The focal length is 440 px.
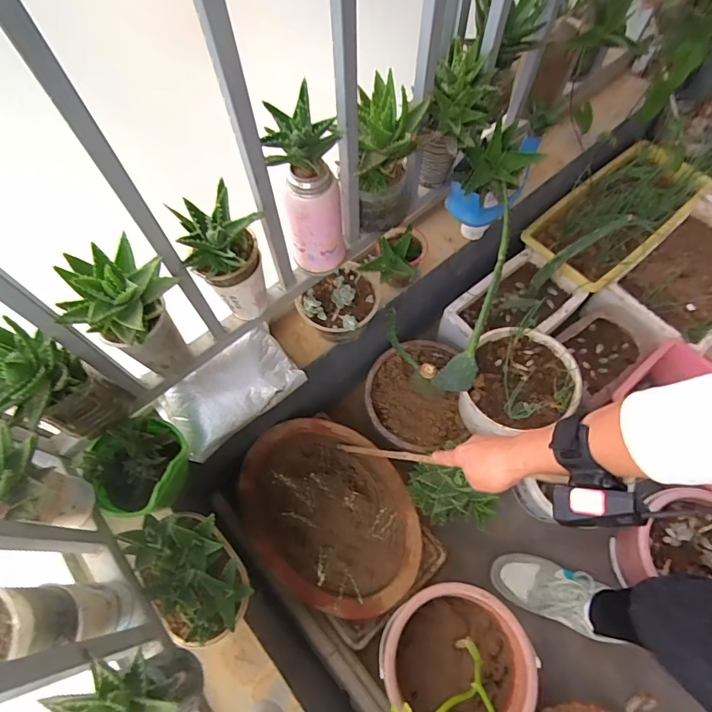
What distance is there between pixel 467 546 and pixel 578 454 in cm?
56.6

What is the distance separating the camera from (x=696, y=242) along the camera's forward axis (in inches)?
40.90

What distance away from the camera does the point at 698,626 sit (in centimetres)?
49.3

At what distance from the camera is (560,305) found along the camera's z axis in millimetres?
967

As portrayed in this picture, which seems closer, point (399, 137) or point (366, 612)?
point (399, 137)

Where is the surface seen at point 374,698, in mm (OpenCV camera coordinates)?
(31, 579, 749)

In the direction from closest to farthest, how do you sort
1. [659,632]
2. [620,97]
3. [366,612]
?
[659,632], [366,612], [620,97]

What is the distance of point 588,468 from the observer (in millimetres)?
391

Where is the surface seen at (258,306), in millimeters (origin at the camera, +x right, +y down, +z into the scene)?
(-143, -72, 651)

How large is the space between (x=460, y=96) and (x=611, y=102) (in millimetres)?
784

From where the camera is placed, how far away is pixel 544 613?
2.591 feet

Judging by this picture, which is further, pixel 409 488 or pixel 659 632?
pixel 409 488

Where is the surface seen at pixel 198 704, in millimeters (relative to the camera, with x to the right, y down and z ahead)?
(-164, 363, 461)

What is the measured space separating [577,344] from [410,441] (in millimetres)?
440

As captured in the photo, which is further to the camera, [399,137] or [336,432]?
[336,432]

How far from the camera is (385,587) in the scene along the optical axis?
736 mm

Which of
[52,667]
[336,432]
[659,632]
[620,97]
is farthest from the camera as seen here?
[620,97]

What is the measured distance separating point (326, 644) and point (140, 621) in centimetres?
39.4

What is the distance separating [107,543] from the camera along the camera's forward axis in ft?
1.800

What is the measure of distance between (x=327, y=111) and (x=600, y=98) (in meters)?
0.929

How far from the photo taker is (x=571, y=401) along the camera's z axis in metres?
0.692

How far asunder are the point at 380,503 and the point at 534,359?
377 mm

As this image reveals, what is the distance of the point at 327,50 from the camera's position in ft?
1.503
